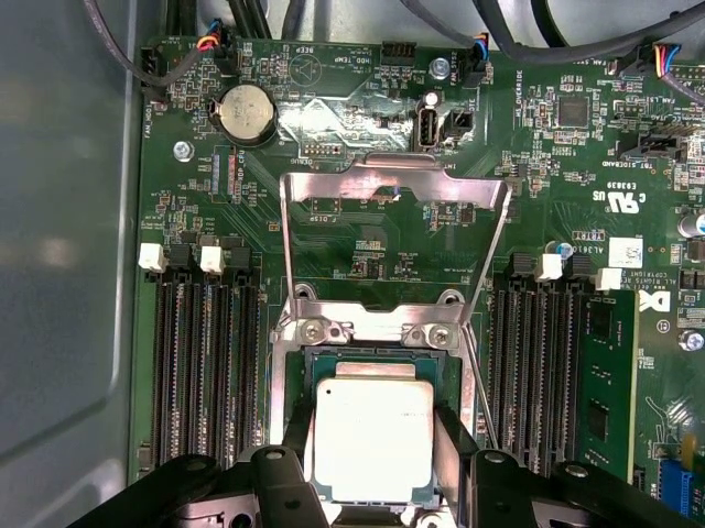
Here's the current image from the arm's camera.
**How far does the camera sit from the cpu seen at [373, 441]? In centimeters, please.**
15.5 cm

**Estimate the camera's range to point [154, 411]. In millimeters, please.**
162 mm

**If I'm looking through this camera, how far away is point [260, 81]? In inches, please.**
6.5 in

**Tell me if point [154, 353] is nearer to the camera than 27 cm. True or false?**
true

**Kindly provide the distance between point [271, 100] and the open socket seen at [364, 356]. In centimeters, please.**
10.1 cm

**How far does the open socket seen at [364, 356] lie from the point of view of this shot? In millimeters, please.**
161 mm

